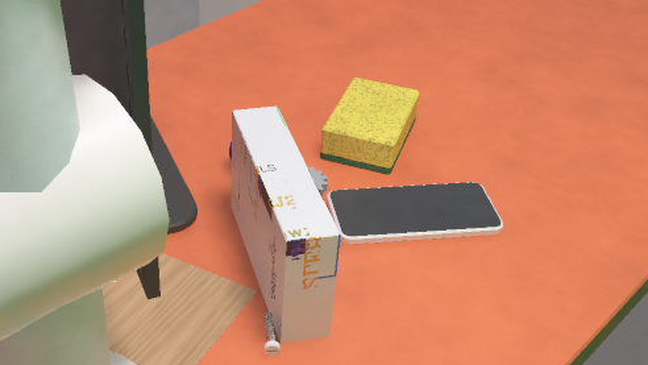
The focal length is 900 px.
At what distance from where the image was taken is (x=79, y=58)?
59.4 cm

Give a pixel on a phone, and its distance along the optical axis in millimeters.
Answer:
(412, 212), 763 millimeters

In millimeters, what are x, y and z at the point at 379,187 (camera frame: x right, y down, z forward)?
(49, 5, 789)

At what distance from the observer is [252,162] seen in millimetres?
658

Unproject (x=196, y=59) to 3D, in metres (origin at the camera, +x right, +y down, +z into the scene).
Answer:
(-0.137, -0.132, 0.972)

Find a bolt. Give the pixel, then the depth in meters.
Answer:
(271, 343), 0.622 meters

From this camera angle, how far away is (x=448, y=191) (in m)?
0.79

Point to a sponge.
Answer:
[369, 125]

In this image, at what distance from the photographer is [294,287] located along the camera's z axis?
1.994 feet

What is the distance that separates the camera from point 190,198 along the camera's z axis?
75.3 cm

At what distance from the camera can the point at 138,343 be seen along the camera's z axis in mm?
627

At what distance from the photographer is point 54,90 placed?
379mm

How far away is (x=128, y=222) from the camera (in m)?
0.42

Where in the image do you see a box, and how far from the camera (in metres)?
(283,224), 0.595 metres
